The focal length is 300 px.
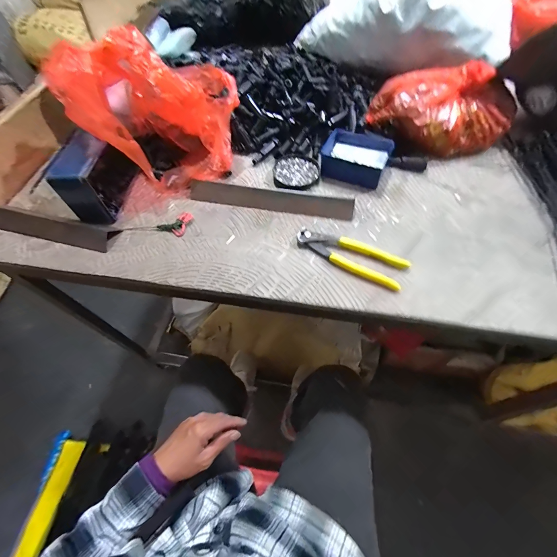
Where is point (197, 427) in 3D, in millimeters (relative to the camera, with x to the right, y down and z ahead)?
(-109, 203, 405)

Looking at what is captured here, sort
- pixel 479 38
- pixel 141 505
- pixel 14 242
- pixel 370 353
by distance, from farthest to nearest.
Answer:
pixel 370 353
pixel 479 38
pixel 14 242
pixel 141 505

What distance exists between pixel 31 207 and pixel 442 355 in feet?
4.046

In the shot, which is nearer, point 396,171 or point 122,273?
point 122,273

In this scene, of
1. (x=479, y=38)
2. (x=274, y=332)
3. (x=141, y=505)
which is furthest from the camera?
(x=274, y=332)

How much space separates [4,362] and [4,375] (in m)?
0.062

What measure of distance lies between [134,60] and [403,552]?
1.417 metres

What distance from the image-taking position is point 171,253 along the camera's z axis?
474 mm

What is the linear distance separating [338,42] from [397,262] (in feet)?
1.996

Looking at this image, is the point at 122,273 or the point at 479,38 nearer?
the point at 122,273

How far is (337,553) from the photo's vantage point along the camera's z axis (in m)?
0.397

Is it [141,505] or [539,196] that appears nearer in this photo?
[141,505]

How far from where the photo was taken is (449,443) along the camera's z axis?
1.004 metres

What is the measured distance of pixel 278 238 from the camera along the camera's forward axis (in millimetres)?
475

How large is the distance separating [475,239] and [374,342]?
2.603ft

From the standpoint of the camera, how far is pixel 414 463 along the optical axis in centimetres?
102.8

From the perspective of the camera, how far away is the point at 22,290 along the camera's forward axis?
1.462m

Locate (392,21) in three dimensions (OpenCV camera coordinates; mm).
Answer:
(231, -519, 604)

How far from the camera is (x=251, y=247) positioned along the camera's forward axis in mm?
466

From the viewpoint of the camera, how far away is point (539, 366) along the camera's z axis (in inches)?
33.62

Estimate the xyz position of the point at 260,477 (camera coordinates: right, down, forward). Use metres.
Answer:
(-0.037, 0.398, 0.596)

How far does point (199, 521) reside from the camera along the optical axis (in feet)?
1.262

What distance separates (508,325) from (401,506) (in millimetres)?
927
